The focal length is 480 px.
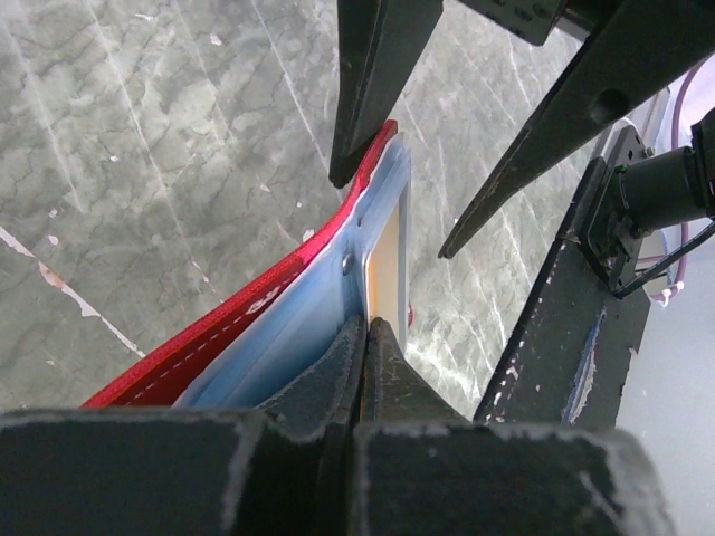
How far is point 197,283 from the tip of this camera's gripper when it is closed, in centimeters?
7.7

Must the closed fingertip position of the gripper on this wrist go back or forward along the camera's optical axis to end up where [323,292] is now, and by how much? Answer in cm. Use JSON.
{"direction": "back", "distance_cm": 2.8}

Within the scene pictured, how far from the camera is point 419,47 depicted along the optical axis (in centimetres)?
15.9

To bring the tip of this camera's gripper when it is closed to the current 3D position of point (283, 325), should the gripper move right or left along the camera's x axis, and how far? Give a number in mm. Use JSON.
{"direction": "left", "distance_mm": 21}

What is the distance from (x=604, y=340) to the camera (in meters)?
0.35

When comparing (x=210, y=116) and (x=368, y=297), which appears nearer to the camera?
(x=368, y=297)

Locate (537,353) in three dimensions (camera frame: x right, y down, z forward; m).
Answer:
(0.118, 0.056, 0.306)

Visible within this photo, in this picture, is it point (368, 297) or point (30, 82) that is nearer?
point (368, 297)

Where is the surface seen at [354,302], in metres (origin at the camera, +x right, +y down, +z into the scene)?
(0.000, 0.010, 0.136)

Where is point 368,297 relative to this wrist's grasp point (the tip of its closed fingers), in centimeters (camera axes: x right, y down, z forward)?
(-0.2, -1.0, -1.3)

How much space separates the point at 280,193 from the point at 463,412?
14.8cm

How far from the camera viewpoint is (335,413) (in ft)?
0.25

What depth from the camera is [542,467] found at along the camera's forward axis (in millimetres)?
31

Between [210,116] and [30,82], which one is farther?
[210,116]

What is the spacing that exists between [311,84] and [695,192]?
31.3cm

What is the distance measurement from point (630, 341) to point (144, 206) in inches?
14.61

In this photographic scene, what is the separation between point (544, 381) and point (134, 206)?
10.05 inches

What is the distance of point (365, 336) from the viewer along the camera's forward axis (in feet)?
0.40

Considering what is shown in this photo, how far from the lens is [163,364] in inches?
3.93

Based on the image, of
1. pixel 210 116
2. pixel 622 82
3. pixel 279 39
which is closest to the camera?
pixel 622 82

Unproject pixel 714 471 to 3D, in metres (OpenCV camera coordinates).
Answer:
(0.345, 0.197, 0.436)

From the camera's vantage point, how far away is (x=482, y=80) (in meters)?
0.34

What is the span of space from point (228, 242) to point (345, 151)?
2.66 inches

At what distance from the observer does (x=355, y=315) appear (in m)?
0.14

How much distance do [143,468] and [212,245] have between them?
16.9 cm

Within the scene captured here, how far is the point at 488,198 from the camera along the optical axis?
0.15 meters

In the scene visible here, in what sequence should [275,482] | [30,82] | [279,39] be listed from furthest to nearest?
[279,39]
[30,82]
[275,482]
